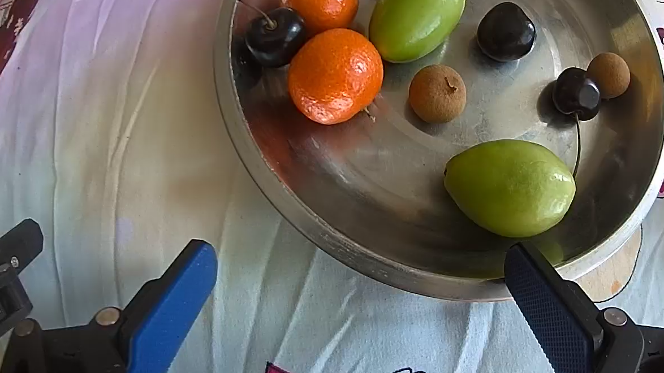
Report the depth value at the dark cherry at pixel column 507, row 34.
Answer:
15.3 cm
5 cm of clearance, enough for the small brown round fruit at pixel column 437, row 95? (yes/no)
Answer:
Yes
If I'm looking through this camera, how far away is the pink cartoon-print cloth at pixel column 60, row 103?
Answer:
16.3 cm
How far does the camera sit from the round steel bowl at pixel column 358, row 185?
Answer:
14.9 cm
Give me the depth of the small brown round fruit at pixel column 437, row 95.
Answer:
14.6 cm
